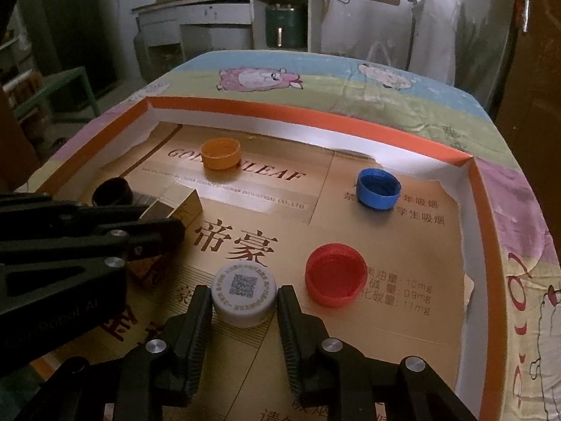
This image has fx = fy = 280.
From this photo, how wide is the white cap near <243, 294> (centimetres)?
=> approximately 2.7 centimetres
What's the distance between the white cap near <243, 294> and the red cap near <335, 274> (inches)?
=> approximately 1.8 inches
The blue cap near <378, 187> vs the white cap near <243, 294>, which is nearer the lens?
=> the white cap
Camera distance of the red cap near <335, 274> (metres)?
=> approximately 0.125 metres
